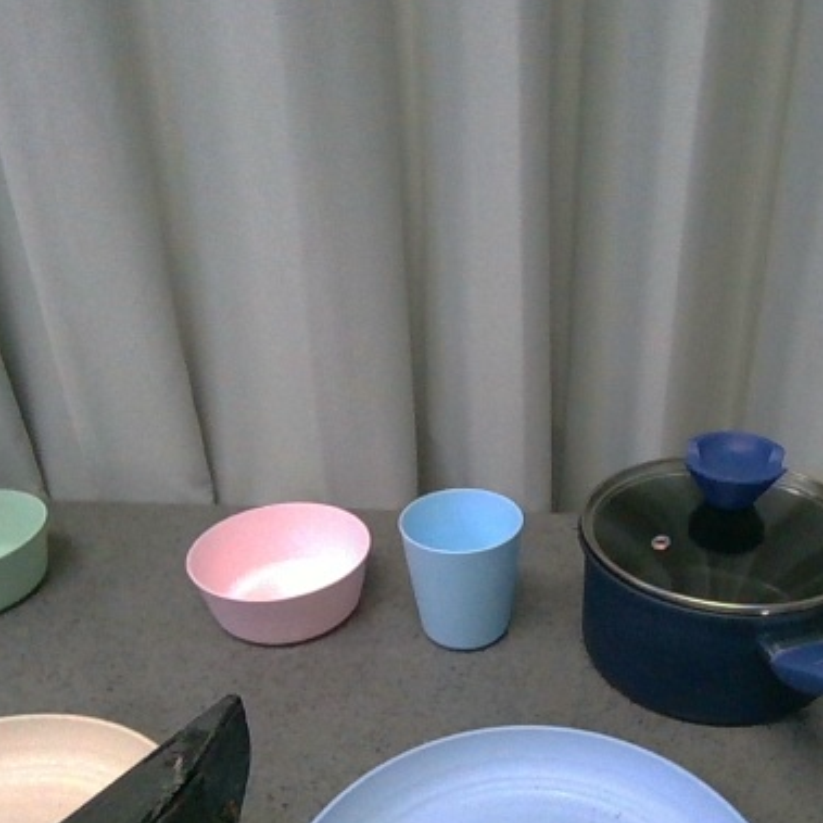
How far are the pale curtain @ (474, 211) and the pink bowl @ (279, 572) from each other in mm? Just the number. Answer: 292
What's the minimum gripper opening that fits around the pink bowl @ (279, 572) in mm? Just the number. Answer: 114
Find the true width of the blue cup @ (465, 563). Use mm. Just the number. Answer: 67
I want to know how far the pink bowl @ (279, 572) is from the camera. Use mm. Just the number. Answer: 623
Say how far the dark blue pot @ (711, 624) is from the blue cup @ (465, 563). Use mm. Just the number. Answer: 148
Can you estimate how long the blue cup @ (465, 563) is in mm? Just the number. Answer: 106
